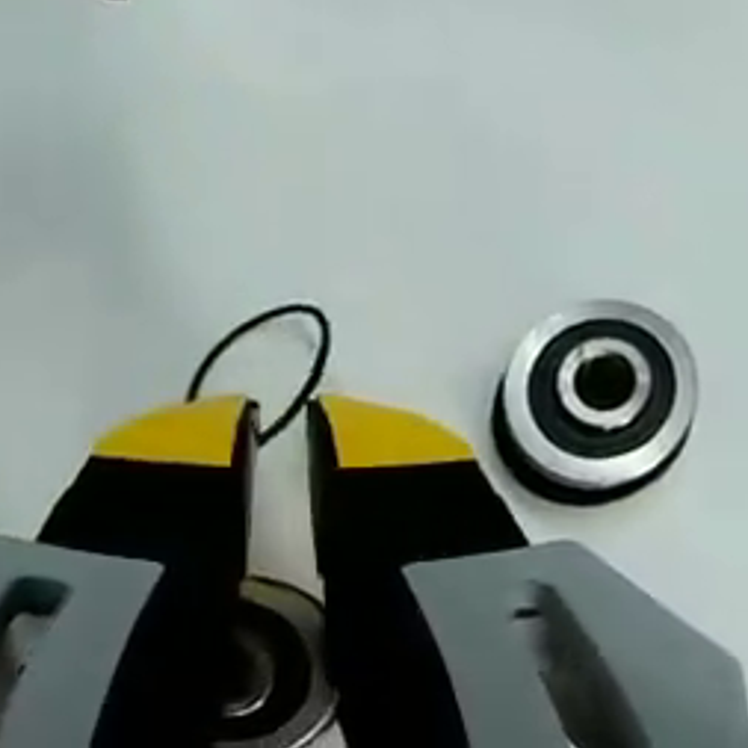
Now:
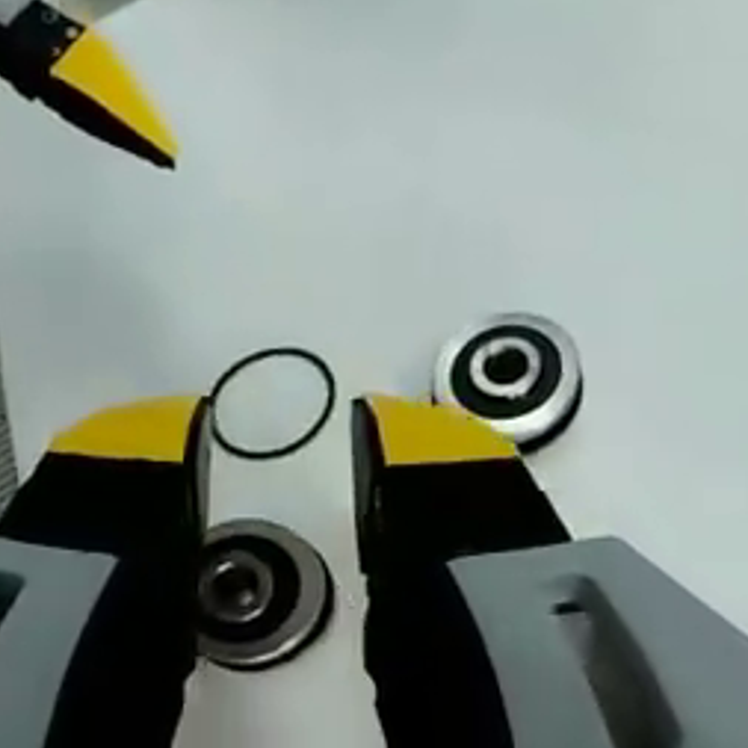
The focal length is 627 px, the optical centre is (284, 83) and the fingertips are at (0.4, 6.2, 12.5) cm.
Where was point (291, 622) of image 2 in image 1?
[303, 716]
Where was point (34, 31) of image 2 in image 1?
out of view
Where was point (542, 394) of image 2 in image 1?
[650, 425]
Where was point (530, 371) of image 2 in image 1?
[638, 391]
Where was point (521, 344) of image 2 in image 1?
[626, 349]
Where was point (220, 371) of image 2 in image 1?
[228, 325]
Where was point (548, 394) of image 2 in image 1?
[658, 425]
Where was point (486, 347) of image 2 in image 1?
[578, 350]
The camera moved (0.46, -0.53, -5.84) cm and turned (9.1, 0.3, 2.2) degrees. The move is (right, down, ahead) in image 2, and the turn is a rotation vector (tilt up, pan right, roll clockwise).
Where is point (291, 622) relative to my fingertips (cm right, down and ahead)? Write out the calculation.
Same point in image 1: (303, 716)
Lens distortion: too large to triangulate
Depth by eye ≈ 10.5 cm
Right of the camera ≈ 0.2 cm
Down from the camera ≈ 12.4 cm
From the fingertips = (right, down, depth) - fingertips = (0.2, 12.4, 10.5) - (0.4, 6.2, 12.5) = (-0.2, 6.2, -2.0) cm
Would closing now pinch that exact spot? no
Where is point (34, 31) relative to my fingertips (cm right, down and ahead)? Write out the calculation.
Same point in image 1: out of view, so can't triangulate
Depth by eye ≈ 18.6 cm
Right of the camera ≈ -7.9 cm
Down from the camera ≈ -1.7 cm
From the fingertips = (right, down, depth) - fingertips = (-7.9, -1.7, 18.6) - (0.4, 6.2, 12.5) = (-8.3, -7.9, 6.1) cm
Would closing now pinch that exact spot? no
